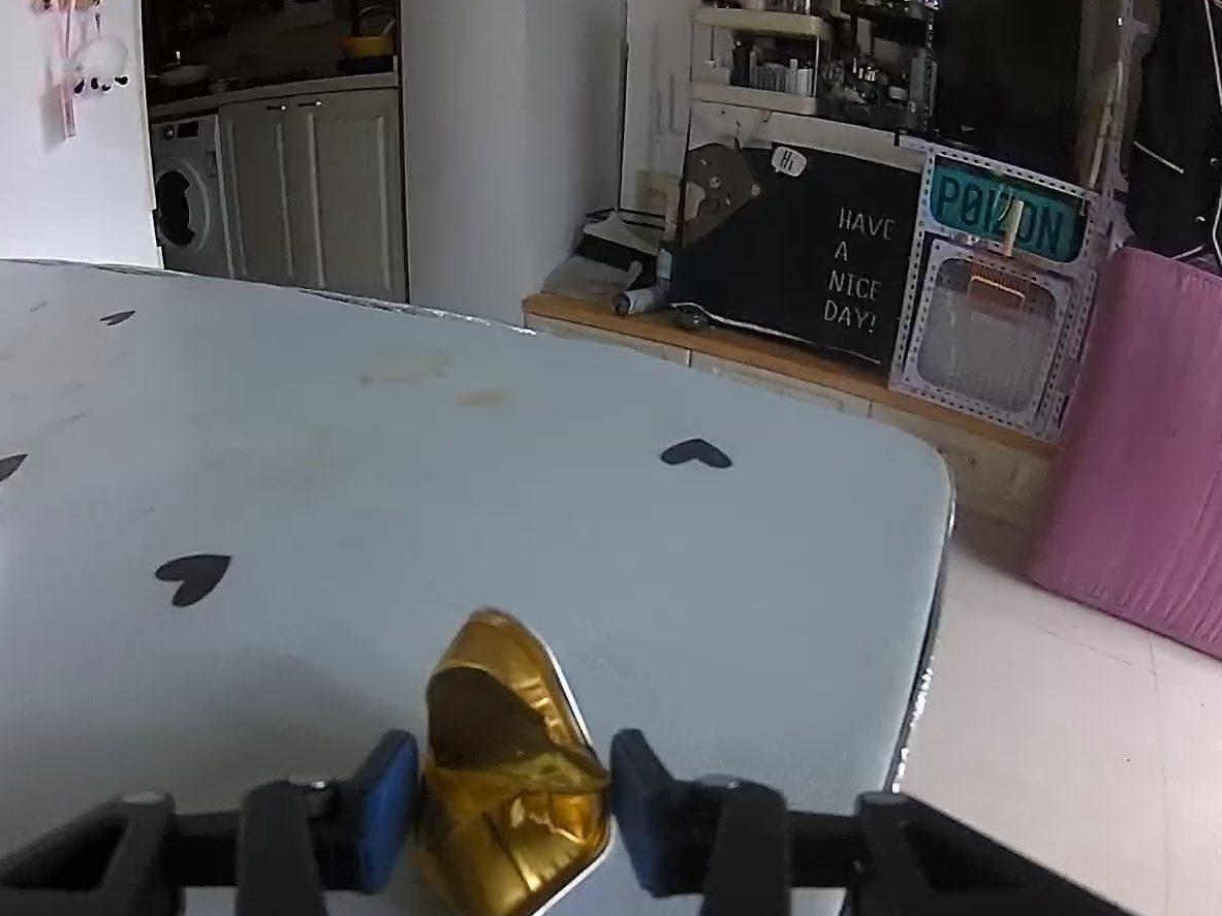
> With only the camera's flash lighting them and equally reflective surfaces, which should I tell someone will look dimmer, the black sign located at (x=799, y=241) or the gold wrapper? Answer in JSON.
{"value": "the black sign"}
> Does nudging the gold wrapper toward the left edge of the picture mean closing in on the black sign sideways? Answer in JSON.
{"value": "no"}
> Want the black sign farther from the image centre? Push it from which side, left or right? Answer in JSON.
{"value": "left"}
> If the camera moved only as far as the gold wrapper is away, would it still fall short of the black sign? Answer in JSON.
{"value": "yes"}
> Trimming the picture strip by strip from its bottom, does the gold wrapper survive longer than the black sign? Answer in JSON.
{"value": "no"}
